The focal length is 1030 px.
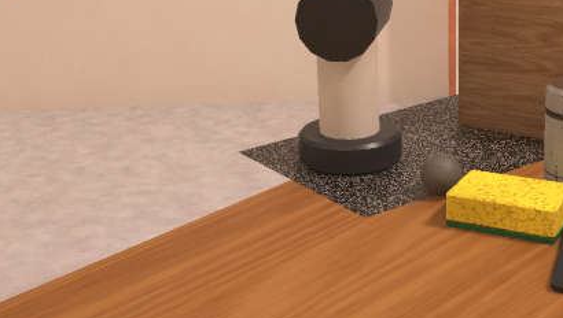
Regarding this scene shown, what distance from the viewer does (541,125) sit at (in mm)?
1189

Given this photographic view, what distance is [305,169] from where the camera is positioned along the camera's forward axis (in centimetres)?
114.3

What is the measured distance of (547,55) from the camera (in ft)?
3.79

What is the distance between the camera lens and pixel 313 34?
1077mm

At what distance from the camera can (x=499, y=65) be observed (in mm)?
1198

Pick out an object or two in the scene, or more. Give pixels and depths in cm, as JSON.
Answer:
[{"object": "ball", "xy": [440, 174], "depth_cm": 102.7}]

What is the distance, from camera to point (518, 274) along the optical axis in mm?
882

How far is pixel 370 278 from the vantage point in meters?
0.89
